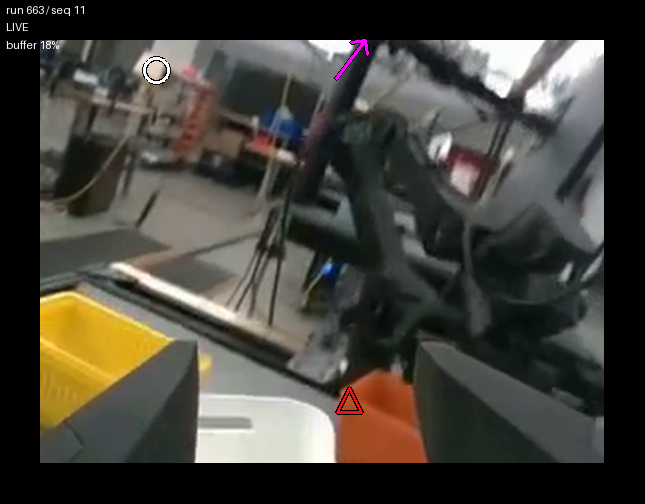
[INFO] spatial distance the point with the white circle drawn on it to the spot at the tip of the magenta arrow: 4.182 metres
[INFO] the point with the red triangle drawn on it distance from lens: 0.575 metres
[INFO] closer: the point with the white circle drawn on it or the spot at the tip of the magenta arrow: the spot at the tip of the magenta arrow
